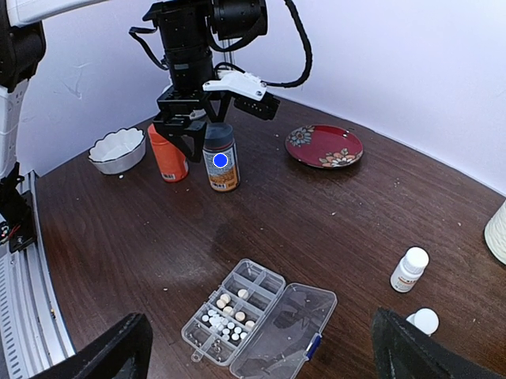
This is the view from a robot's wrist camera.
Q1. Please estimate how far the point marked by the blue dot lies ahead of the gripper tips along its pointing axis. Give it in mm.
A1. 330

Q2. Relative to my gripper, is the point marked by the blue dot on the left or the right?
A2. left

